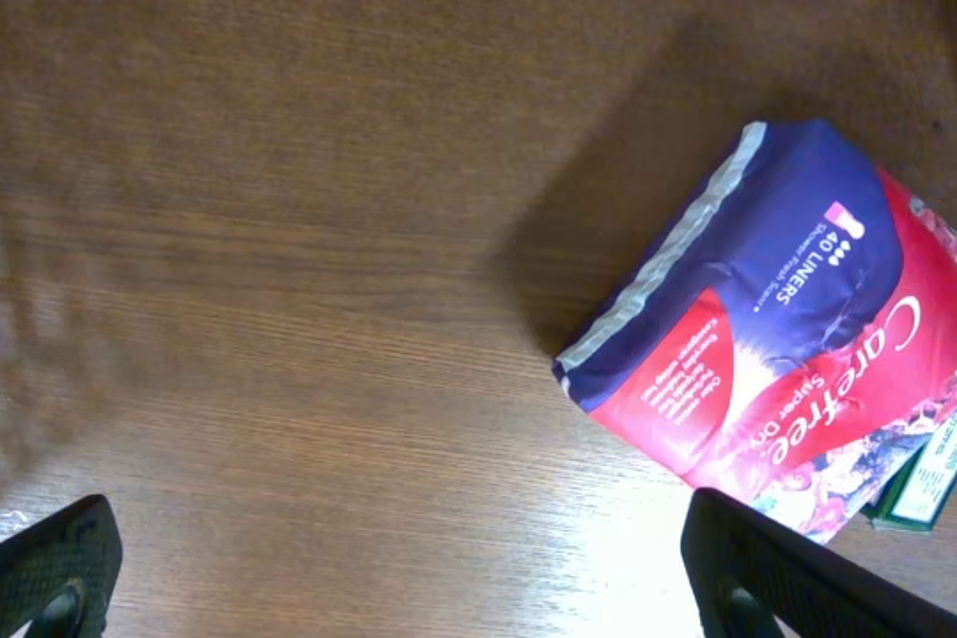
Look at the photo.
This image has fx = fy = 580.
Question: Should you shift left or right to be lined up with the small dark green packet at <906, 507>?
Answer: From what I can see, right.

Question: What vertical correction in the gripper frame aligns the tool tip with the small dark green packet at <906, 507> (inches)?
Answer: Move the gripper 4.2 inches down.

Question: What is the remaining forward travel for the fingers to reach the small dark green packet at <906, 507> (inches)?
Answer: Looks like 4.4 inches.

